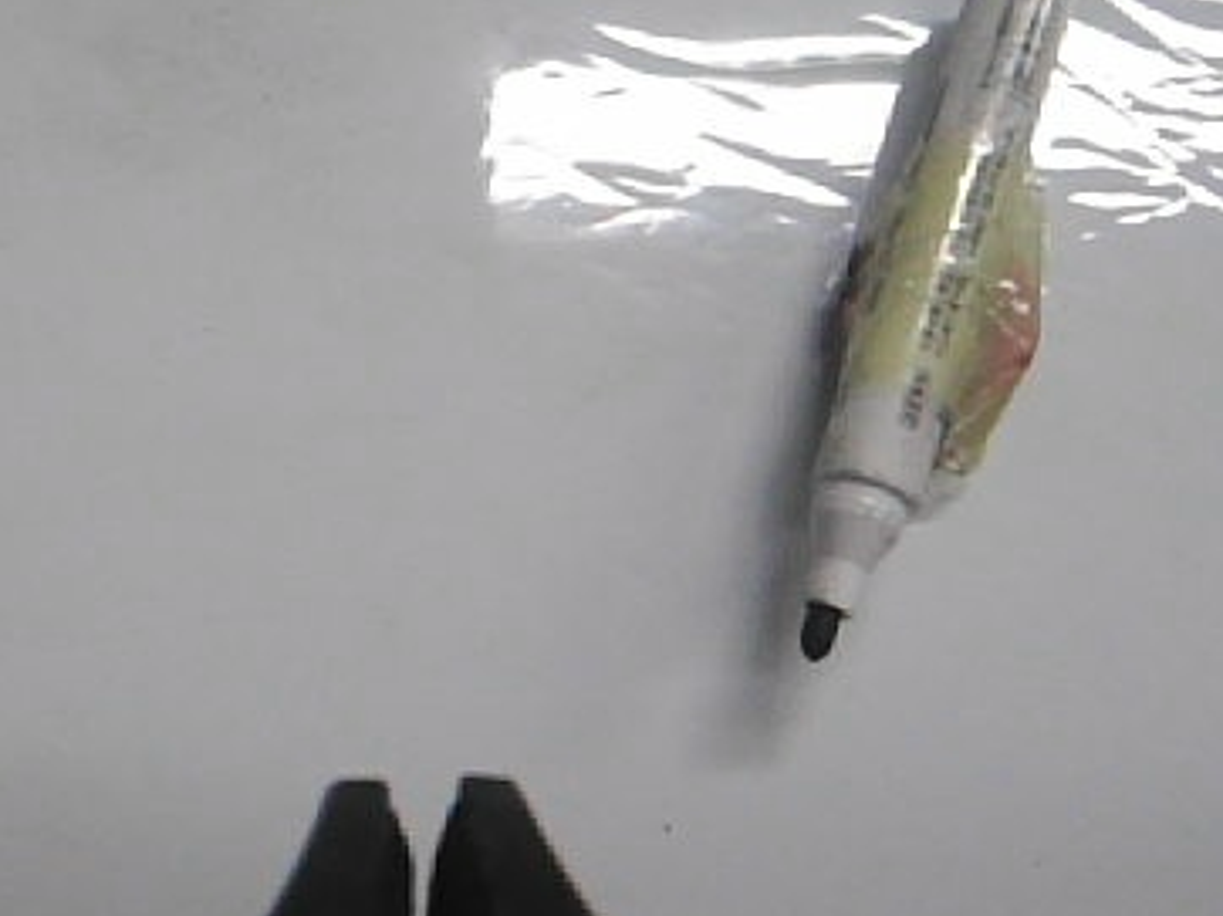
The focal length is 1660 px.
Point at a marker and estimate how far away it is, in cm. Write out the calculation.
Location: (947, 282)
Opposite edges: (857, 260), (1040, 292)
Apparent size = sqrt((1040 - 857)^2 + (292 - 260)^2) = 186 px
Real size: about 2.7 cm
Depth = focal length * real size / apparent size = 1660 * 2.7 / 186 = 24.1 cm
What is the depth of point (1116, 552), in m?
0.257
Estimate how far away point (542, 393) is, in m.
0.262
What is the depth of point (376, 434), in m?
0.259
